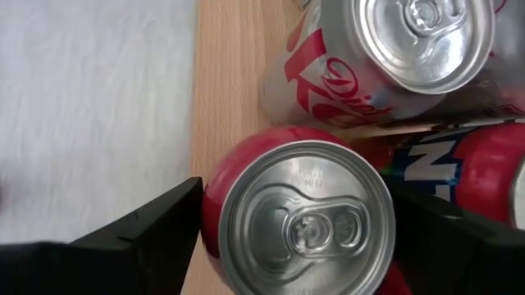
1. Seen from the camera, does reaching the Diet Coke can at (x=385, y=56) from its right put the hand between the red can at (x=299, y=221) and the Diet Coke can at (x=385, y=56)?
No.
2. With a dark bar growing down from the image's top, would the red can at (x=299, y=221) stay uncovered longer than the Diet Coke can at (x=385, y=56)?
Yes.
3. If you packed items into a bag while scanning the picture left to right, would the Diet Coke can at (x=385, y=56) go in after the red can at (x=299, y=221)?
Yes.
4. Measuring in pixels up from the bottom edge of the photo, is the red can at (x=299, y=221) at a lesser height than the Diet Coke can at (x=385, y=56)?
Yes.
